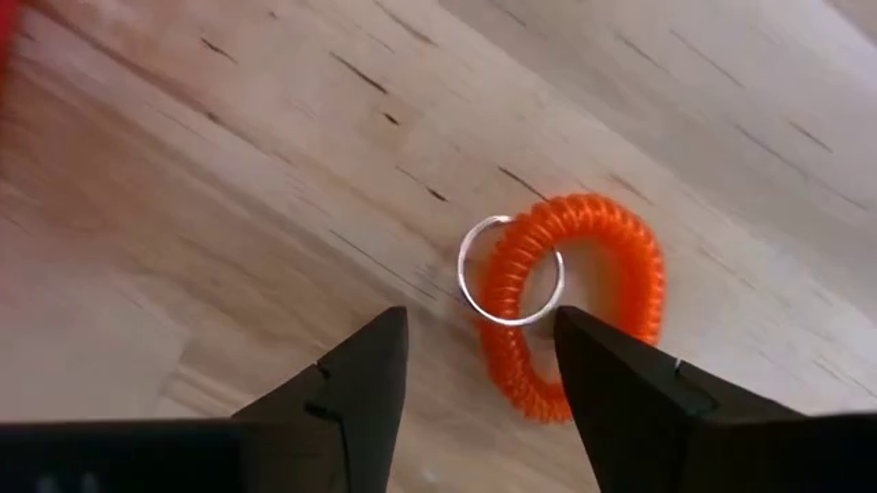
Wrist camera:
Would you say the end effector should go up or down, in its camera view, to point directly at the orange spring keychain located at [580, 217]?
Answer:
Up
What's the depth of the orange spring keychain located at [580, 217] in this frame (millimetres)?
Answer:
98 mm
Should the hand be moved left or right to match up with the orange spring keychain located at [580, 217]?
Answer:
Right
